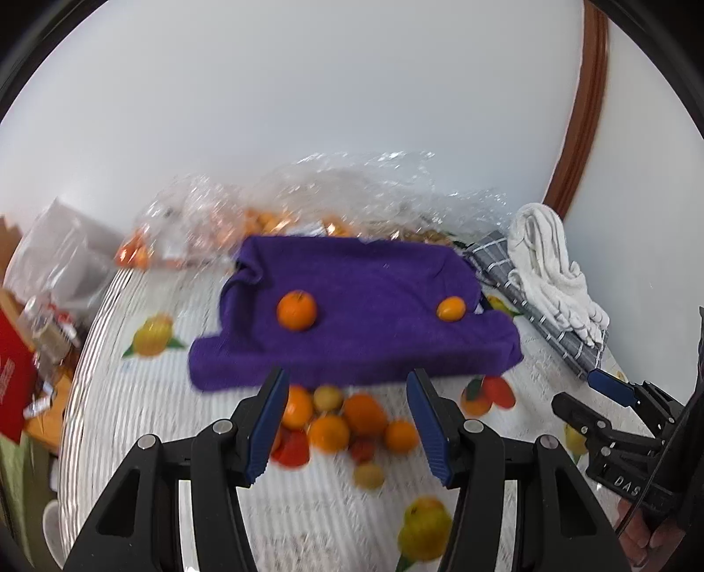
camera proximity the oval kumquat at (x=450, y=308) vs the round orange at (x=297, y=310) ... The round orange
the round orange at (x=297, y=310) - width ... 4.3 centimetres
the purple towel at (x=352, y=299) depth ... 34.4 centimetres
